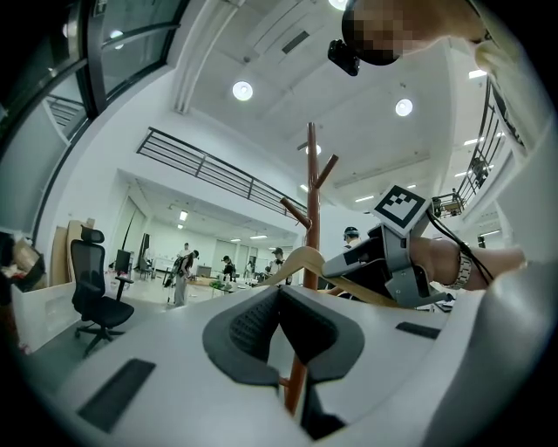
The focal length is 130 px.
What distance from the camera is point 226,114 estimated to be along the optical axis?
11.627 feet

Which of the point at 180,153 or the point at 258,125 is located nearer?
the point at 180,153

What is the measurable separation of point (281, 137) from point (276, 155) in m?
0.895

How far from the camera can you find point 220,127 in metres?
3.739

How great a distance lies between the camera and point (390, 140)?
4258mm

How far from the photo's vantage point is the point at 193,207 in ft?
11.818

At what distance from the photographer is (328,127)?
14.178 ft

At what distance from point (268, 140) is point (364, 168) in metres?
5.174

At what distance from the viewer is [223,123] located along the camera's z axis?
3.788m

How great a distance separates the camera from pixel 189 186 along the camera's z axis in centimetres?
285.4

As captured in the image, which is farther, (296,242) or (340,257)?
(296,242)

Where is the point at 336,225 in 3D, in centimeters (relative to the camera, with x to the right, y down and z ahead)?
(239.4, 13.2, 513.5)

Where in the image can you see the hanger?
(300, 260)

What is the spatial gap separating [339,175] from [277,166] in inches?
144.01

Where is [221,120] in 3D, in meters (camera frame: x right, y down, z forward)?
(-1.975, -3.526, 3.652)

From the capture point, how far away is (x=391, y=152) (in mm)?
4795

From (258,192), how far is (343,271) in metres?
4.241

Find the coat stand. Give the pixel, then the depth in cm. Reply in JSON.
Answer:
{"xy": [310, 219], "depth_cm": 31.7}

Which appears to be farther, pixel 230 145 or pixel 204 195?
pixel 230 145
